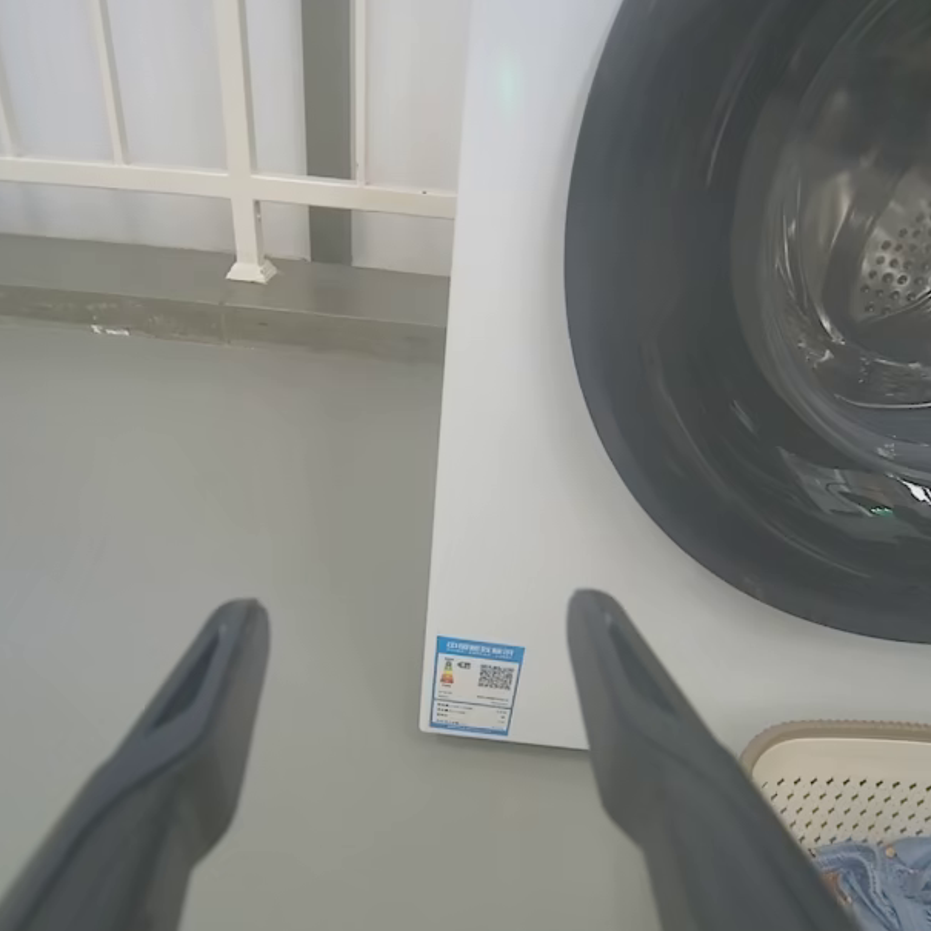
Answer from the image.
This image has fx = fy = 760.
- camera to the blue label sticker distance pls
- Around 54.2 centimetres
- Planning a pinch grasp: is the blue label sticker narrower than the 2 centimetres finger gap?
- No
- Quick one: depth of the basket?
- Around 51.4 centimetres
